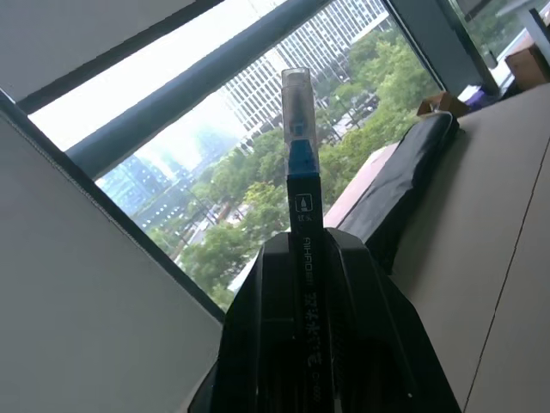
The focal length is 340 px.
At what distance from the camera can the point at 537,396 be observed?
0.635ft

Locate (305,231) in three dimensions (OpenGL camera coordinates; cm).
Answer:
(0.8, -0.6, -8.5)

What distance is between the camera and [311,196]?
87mm

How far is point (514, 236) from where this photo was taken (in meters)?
0.297

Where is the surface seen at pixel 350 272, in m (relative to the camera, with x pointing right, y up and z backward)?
(0.016, -0.013, -0.070)

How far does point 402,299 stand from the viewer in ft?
0.221

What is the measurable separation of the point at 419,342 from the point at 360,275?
16 millimetres

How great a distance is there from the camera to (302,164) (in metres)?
0.091

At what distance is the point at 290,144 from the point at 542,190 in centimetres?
33.0

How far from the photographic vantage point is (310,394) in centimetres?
7.5

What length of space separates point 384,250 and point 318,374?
1.121ft

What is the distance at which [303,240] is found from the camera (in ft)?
0.276

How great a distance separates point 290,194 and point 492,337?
0.761ft

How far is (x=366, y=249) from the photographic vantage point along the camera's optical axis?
0.258ft

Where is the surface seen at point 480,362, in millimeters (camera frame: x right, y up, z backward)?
(140, -106, -228)

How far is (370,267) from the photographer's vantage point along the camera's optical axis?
2.86 inches

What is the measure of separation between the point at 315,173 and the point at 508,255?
0.273m
